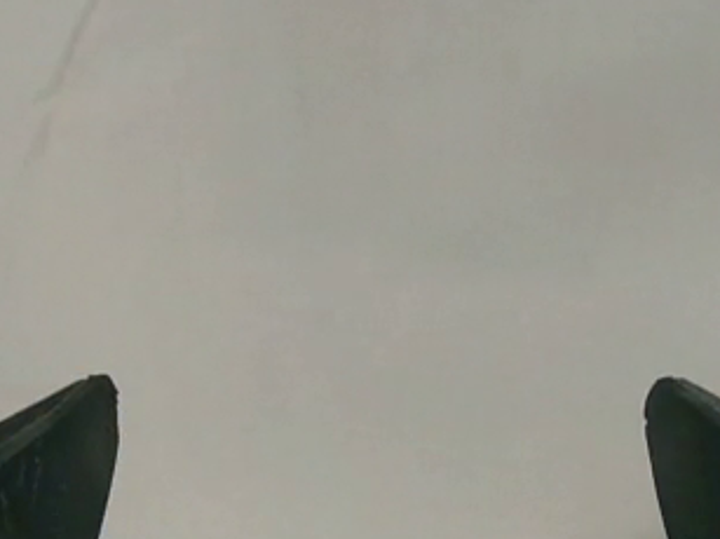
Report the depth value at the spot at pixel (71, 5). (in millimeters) 270
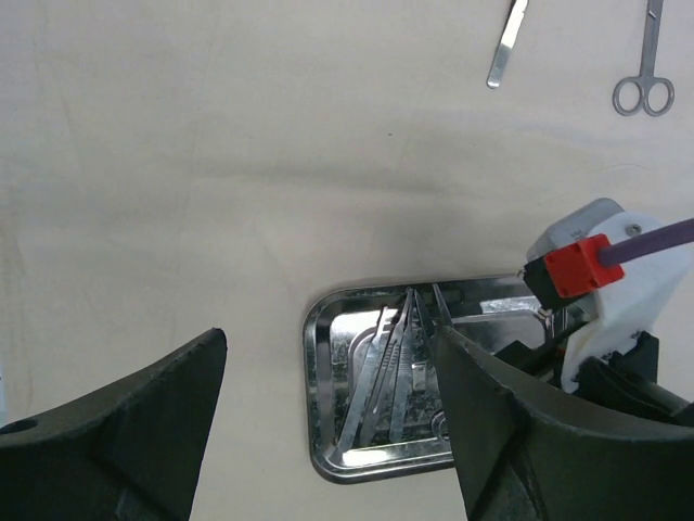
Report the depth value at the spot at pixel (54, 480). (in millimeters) 61
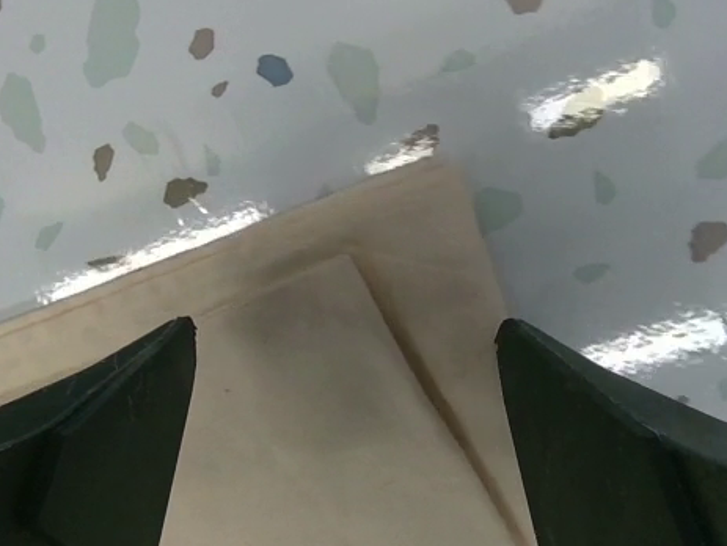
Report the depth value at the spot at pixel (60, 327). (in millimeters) 182
